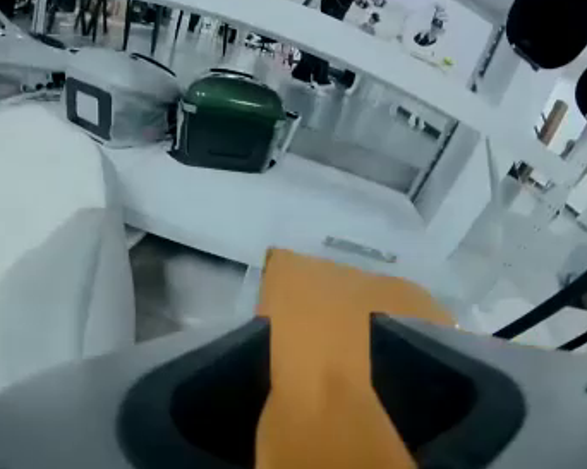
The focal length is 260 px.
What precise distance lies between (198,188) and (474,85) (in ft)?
3.40

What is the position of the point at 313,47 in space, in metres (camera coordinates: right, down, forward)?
(0.023, -0.265, 0.311)

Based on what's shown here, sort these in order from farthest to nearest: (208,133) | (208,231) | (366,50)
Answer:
(208,133) > (208,231) > (366,50)

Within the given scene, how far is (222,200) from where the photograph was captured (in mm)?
634

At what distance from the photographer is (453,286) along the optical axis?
65.2 cm

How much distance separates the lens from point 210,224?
1.840ft

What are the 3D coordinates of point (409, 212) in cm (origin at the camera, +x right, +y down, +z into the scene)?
(44.5, -7.9, 93.9)

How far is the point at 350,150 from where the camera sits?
1005 millimetres

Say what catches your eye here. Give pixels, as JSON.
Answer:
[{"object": "orange pillow", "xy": [332, 440]}]

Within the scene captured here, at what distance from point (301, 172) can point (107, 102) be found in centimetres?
63.2

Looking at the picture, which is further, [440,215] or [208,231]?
[440,215]

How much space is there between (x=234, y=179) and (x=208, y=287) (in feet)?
0.98

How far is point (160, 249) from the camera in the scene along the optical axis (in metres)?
0.67

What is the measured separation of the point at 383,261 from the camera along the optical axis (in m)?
0.58

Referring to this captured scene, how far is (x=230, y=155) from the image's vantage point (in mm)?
712

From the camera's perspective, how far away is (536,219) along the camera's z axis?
45.7 cm

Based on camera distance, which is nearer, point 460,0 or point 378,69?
point 378,69

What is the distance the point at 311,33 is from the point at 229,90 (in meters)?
0.39
